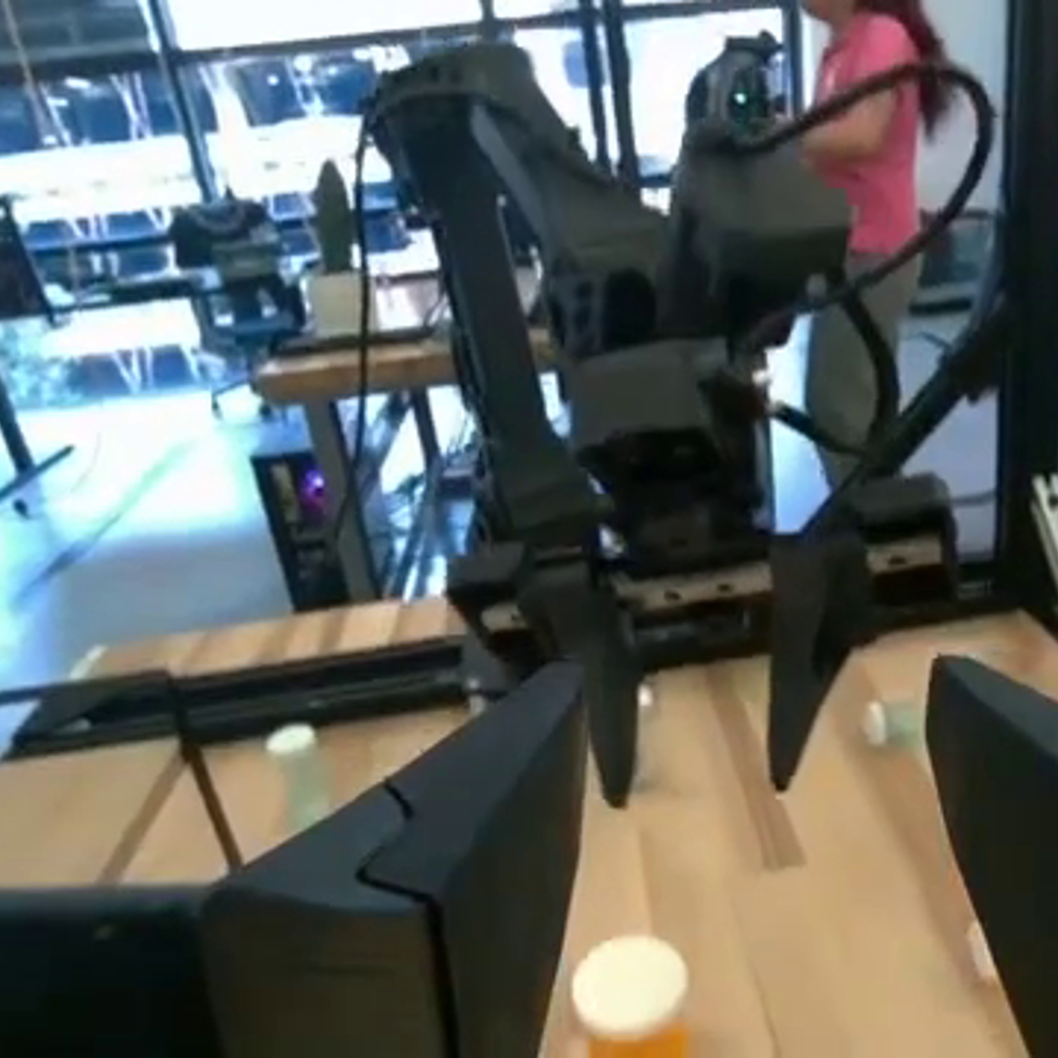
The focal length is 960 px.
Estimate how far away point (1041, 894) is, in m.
0.08
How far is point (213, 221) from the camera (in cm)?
345.5
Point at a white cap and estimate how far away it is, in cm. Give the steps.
Location: (630, 980)
Edge pixels: (571, 987), (686, 987)
Size in pixels = 686 - 571 = 115 px
Physical size ≈ 4.5 cm
Depth = focal length · physical size / size in pixels = 960 · 4.5 / 115 = 37.6 cm
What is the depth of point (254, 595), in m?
2.65
